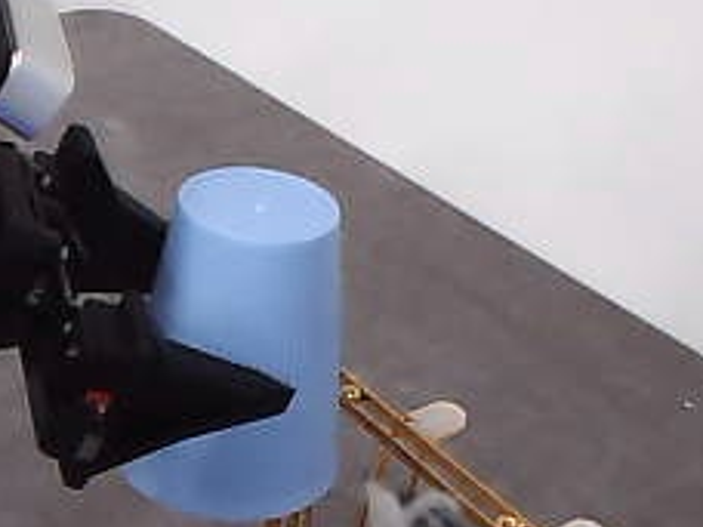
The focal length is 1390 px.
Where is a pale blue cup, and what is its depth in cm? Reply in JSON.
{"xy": [248, 281], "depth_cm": 42.4}
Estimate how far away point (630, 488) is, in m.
0.81
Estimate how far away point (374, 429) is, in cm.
56.5
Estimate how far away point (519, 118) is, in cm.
95.9
